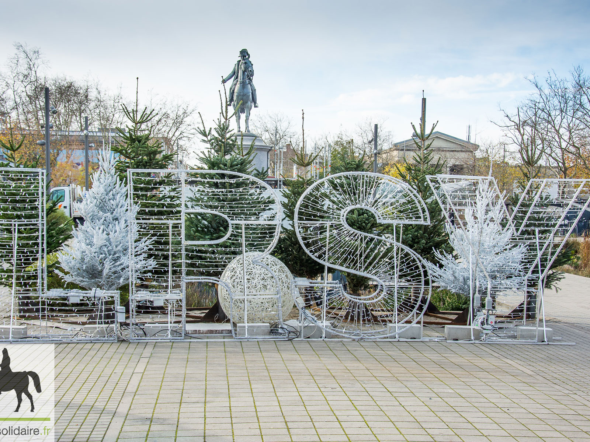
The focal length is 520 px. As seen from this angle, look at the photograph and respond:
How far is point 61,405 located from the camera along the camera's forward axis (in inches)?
187

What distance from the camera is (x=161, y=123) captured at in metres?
34.7

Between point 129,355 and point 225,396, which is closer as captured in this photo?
point 225,396

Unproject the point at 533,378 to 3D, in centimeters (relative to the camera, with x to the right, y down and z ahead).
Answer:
(272, 180, 594)

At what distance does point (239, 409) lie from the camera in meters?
4.77

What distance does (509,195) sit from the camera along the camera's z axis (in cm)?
1008

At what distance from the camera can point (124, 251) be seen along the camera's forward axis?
7842 mm

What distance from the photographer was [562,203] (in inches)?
331

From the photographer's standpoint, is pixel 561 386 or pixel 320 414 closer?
pixel 320 414

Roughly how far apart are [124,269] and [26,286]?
1.85 meters

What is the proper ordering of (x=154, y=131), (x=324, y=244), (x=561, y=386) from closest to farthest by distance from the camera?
(x=561, y=386) → (x=324, y=244) → (x=154, y=131)

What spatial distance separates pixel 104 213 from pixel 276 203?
2832 mm

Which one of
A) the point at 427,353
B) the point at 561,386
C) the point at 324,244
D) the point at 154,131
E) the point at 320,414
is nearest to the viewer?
the point at 320,414

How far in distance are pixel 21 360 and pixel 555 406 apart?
231 inches

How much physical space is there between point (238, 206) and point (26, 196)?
3.16m

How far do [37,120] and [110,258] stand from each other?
23.4 meters

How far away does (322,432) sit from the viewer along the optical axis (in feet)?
14.2

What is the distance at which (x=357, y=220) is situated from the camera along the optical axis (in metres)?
8.70

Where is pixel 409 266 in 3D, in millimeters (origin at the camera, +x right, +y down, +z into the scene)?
(1892, 747, 8575)

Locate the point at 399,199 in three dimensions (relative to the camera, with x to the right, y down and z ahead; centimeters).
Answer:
(166, -35, 824)

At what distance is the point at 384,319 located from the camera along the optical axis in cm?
870

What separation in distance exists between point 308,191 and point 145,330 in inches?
121
